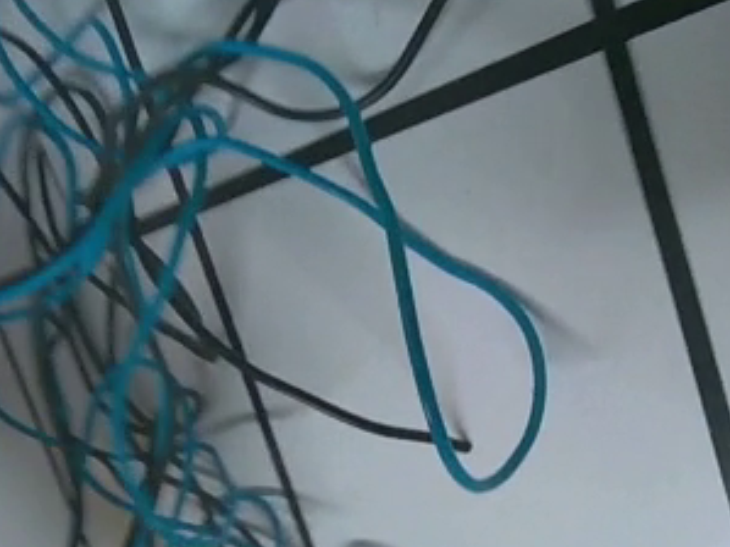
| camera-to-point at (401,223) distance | 15.5 cm |
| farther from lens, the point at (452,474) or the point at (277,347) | the point at (277,347) |
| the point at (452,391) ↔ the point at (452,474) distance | 1.5 cm |
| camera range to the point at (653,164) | 12.1 cm |
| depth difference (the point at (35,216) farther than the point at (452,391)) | 8.1 cm |
